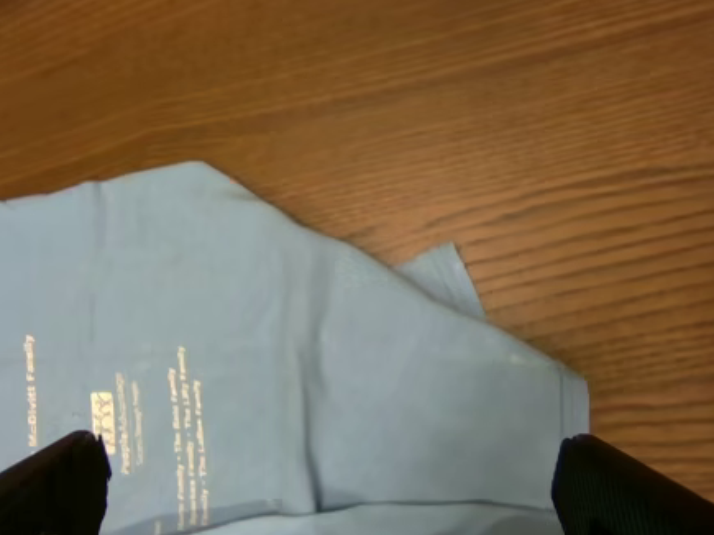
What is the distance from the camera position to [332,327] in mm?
333

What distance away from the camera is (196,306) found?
353 mm

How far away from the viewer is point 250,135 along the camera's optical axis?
362 mm

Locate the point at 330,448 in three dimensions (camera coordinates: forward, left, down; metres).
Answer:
(0.324, 0.016, 0.110)

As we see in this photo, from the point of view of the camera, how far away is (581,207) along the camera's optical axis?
1.032 ft

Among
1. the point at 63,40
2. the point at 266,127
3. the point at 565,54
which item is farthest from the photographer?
the point at 63,40

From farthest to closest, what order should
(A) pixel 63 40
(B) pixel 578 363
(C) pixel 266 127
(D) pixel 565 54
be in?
(A) pixel 63 40, (C) pixel 266 127, (D) pixel 565 54, (B) pixel 578 363

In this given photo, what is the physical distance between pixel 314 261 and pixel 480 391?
0.418ft

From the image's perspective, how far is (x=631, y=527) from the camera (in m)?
0.075

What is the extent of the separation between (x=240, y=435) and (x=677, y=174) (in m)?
0.301

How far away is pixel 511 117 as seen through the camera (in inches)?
12.97

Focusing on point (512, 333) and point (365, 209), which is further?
point (365, 209)

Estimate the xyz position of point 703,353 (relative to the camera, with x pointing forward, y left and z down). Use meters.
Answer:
(0.293, -0.185, 0.046)

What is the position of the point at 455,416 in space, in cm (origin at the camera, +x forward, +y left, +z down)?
(31.3, -5.7, 8.6)

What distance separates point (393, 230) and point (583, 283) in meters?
0.114

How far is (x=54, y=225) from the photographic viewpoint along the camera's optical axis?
383 millimetres

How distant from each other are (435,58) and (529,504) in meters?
0.273

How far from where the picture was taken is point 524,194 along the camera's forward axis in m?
0.322

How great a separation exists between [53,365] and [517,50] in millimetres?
378

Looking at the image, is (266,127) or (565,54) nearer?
(565,54)

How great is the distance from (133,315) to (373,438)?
0.183m

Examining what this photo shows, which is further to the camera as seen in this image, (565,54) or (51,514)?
(565,54)

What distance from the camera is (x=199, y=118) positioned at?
0.371 meters
